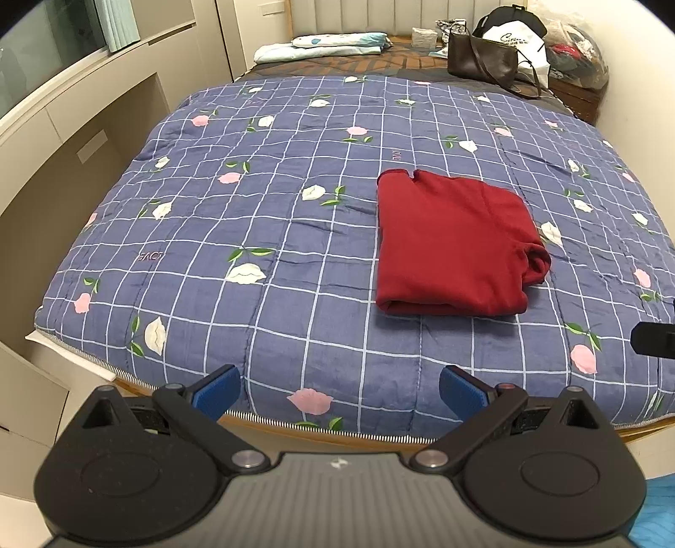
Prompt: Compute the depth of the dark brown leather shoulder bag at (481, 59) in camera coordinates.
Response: ~913 millimetres

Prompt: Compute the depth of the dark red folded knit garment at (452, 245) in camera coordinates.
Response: ~402 millimetres

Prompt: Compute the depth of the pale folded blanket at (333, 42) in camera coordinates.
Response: ~1179 millimetres

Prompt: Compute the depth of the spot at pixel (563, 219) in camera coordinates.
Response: ~480 millimetres

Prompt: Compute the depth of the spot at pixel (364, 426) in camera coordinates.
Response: ~366 millimetres

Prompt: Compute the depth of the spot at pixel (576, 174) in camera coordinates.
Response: ~565 millimetres

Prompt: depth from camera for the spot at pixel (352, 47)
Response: ~1176 millimetres

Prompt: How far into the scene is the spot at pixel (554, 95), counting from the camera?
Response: ~983 millimetres

